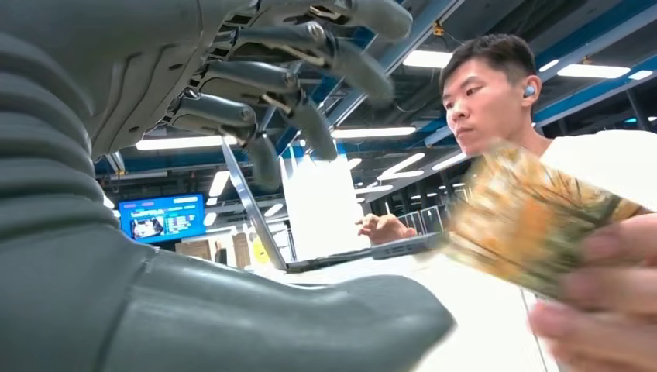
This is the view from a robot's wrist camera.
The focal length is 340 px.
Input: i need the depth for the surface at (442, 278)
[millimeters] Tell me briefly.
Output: It's 333 millimetres away.
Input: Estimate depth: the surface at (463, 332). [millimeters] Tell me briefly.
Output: Around 337 millimetres.
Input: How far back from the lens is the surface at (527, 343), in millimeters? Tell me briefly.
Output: Looks like 358 millimetres.
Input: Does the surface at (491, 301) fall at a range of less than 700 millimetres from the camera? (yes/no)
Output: yes
